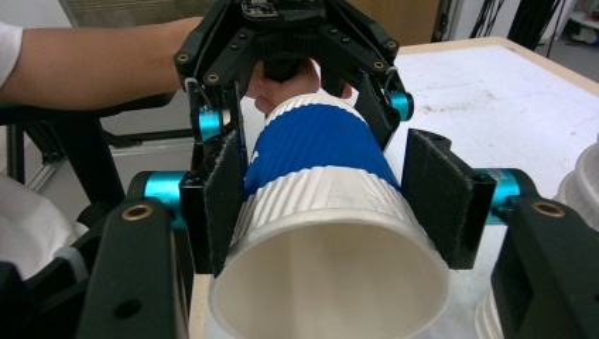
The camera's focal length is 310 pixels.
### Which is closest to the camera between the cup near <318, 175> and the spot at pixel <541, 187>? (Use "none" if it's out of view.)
cup near <318, 175>

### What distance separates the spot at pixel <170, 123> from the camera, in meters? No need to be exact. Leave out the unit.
1.80

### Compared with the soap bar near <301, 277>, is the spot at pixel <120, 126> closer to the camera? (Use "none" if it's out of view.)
none

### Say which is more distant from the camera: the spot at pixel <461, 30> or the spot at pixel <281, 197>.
spot at pixel <461, 30>

